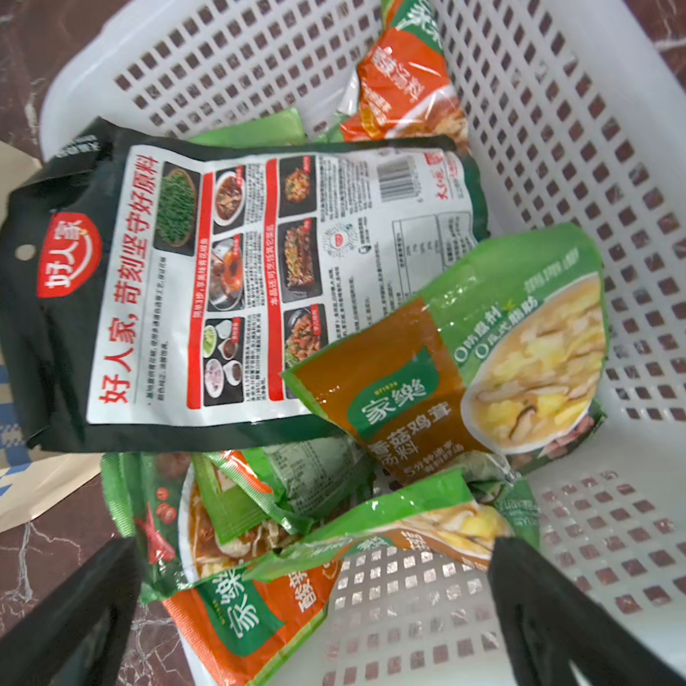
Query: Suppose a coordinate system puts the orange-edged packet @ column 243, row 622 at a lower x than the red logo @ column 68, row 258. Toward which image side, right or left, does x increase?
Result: Left
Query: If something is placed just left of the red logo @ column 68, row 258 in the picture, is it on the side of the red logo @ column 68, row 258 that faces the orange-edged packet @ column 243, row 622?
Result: No
